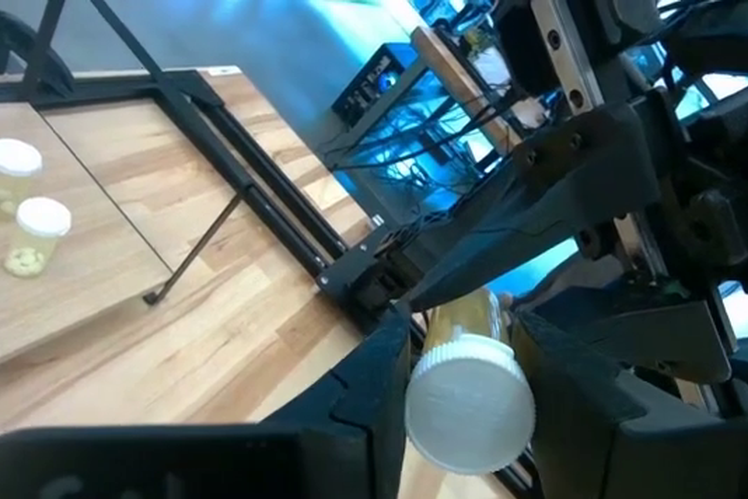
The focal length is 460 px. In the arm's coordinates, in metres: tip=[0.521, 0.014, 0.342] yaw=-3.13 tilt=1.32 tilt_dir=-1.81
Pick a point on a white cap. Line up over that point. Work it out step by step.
White cap: pixel (471, 407)
Going straight down, the gripper lands at: (458, 335)
Gap right in the picture ≈ -0.004 m
Gap up in the picture ≈ -0.023 m
Picture right, in the arm's axes = (cos(yaw), sin(yaw)) = (cos(-3.13), sin(-3.13)) = (-1.000, -0.012)
Picture up, in the arm's axes = (-sin(yaw), cos(yaw)) = (0.012, -1.000)
Move = gap right · picture right + gap up · picture up = -0.004 · (-1.000, -0.012) + (-0.023) · (0.012, -1.000) = (0.004, 0.023) m
Goal = tip + move = (0.521, 0.014) + (0.004, 0.023) = (0.525, 0.037) m
Length of the move = √(0.004² + 0.023²) = 0.023 m
Lined up already (within 0.02 m)? 0.023 ≥ 0.02, so no
